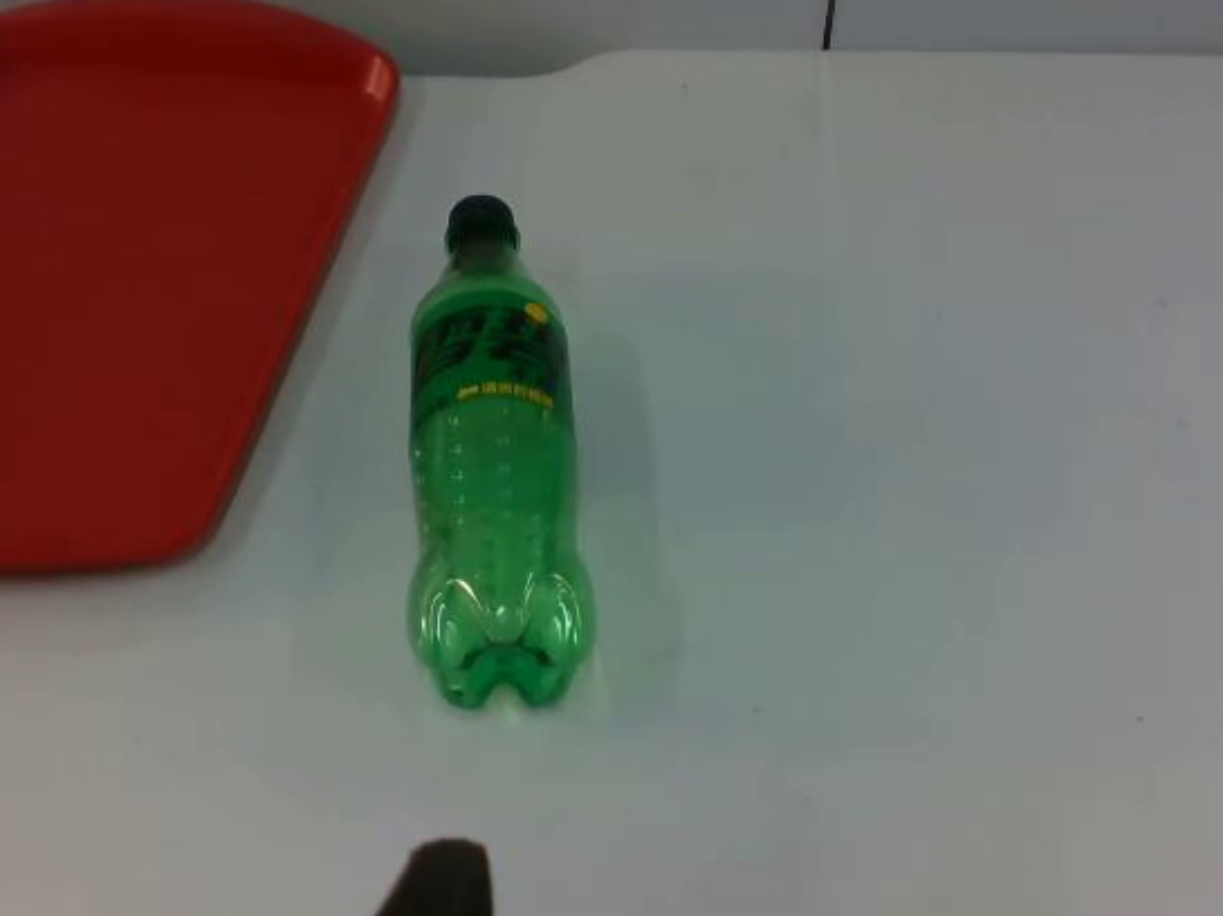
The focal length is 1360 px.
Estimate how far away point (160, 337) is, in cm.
58.7
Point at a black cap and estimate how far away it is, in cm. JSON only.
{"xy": [481, 216], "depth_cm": 57.3}
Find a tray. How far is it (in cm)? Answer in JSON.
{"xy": [97, 198], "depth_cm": 65.4}
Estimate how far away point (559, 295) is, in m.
0.605
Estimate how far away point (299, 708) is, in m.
0.465
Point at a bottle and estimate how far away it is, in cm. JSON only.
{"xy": [501, 607], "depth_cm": 43.8}
